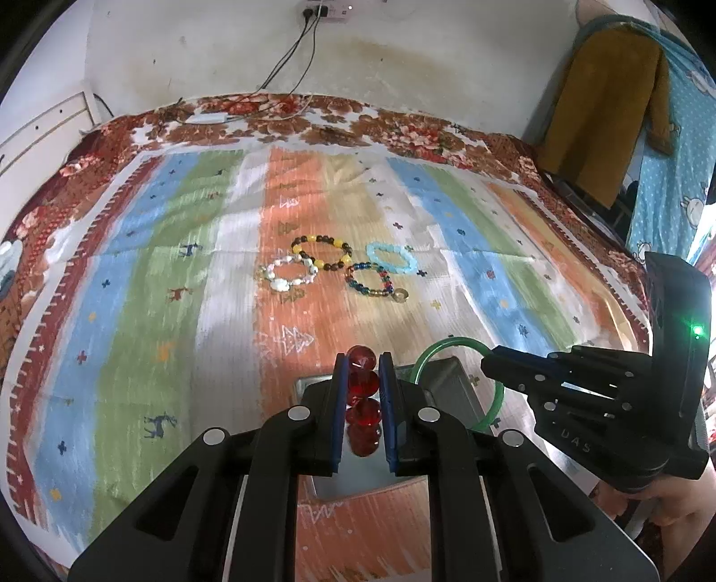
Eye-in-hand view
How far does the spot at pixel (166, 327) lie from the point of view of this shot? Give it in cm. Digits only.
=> 24.7
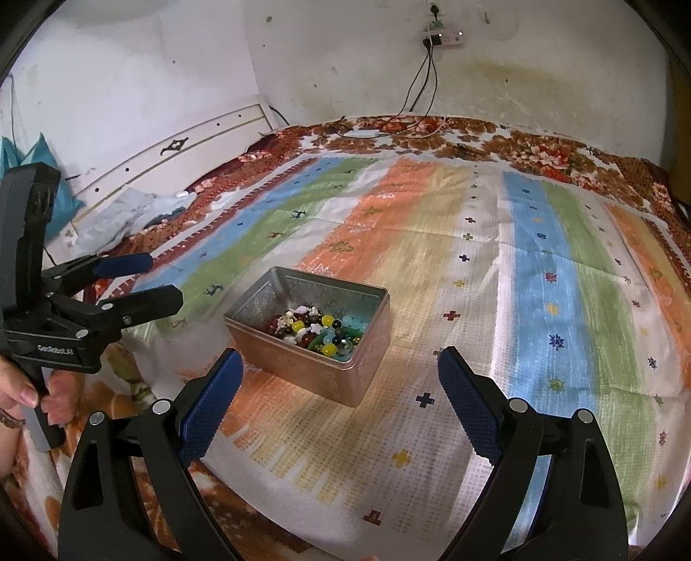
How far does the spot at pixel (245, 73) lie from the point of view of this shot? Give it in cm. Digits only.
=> 101.7
